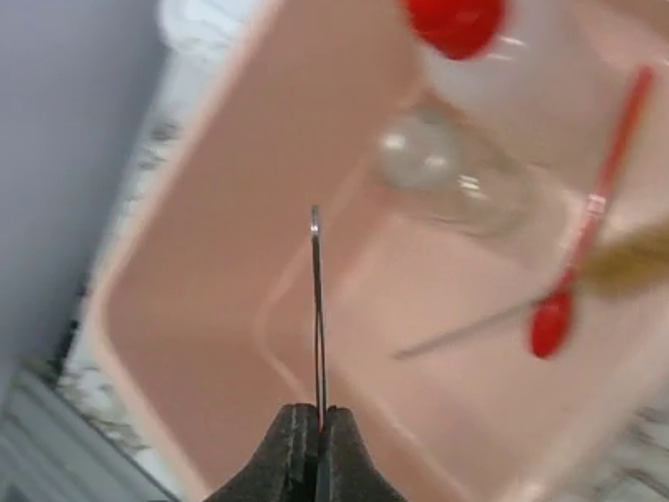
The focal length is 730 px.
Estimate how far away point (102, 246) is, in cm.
60.3
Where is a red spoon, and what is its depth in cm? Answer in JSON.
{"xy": [554, 310], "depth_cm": 35.3}
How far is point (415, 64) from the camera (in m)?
0.357
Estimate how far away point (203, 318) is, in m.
0.378
